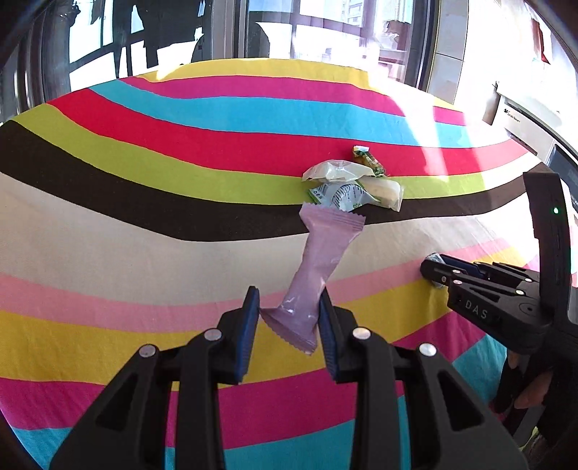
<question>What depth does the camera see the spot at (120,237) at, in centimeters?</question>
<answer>13.2 centimeters.</answer>
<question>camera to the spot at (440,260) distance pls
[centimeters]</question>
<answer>18.3 centimeters.</answer>
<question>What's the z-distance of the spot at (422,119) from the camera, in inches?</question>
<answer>13.5 inches.</answer>
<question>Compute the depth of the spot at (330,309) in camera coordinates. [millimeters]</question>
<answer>95 millimeters.</answer>
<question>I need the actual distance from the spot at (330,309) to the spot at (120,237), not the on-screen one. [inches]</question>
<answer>6.0 inches.</answer>
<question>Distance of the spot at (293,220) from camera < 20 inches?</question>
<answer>Yes.</answer>
